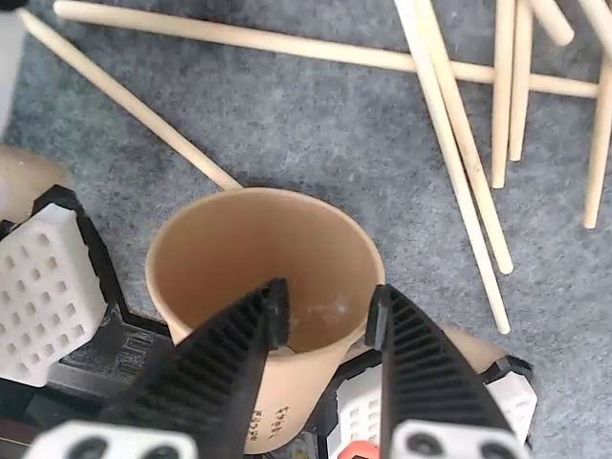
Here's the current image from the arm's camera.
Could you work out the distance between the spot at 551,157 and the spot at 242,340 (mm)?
Somewhere around 139 mm.
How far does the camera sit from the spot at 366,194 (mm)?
Estimated at 177 mm.
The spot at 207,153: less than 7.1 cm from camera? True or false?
false
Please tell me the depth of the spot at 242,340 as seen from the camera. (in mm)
Depth: 106 mm.
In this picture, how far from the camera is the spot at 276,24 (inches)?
The depth is 5.7 in.
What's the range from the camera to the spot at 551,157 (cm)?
About 17.0 cm from the camera.
